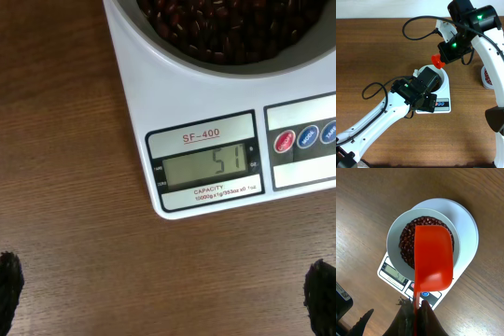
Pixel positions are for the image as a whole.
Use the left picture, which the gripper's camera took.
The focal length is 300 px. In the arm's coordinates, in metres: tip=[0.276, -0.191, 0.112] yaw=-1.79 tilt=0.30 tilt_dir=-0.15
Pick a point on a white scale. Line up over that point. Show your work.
White scale: pixel (245, 140)
Going straight down, the gripper lands at: (171, 196)
Offset right in the image ≈ 0.045 m
Offset up in the image ≈ 0.037 m
Image right, in the arm's axes = (cos(yaw), sin(yaw)) = (cos(-1.79), sin(-1.79)) = (-0.217, -0.976)
Image up, in the arm's axes = (-sin(yaw), cos(yaw)) = (0.976, -0.217)
Move = offset right * image right + offset up * image up = 0.045 * (-0.217, -0.976) + 0.037 * (0.976, -0.217) = (0.026, -0.052) m
Target = tip + move = (0.276, -0.191) + (0.026, -0.052) = (0.302, -0.243) m
Distance to move = sqrt(0.026^2 + (-0.052)^2) = 0.058 m
Lined up before moving (within 0.02 m)? 0.058 >= 0.02, so no
